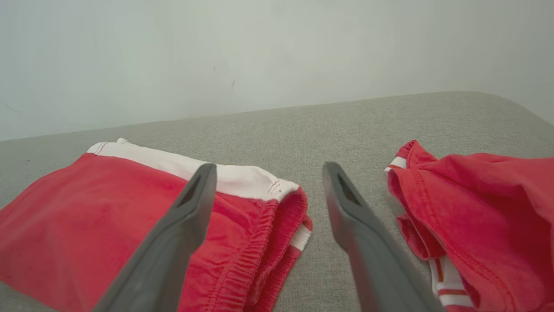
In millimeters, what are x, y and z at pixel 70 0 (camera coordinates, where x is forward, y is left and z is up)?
(428, 353, 264)

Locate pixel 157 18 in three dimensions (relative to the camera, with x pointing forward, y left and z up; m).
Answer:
(0.443, 0.205, 0.236)

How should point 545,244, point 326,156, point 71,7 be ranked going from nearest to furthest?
1. point 545,244
2. point 326,156
3. point 71,7

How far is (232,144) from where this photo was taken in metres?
0.306

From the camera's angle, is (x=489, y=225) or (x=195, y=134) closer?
(x=489, y=225)

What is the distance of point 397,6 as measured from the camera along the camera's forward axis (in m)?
0.419

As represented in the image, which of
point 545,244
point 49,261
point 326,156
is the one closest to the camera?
point 545,244

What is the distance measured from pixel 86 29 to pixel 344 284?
565 millimetres

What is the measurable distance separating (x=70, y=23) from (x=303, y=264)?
56.0 centimetres

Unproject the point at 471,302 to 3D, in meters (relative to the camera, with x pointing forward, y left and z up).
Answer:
(0.139, -0.101, -0.076)

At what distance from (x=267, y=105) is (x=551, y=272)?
0.458 meters

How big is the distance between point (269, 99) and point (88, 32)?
1.137ft

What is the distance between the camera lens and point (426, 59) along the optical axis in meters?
0.459

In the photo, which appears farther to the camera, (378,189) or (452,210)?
(378,189)

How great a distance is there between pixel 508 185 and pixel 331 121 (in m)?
0.196

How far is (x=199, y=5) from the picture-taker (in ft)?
1.416

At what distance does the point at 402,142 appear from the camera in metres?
0.269

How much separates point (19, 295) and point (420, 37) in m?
0.571

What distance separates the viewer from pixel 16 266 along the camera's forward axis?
175 mm

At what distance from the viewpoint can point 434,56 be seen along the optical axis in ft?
1.489

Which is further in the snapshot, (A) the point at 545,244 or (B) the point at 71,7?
(B) the point at 71,7

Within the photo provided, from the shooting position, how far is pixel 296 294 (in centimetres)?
16.3

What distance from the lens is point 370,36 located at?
17.69 inches
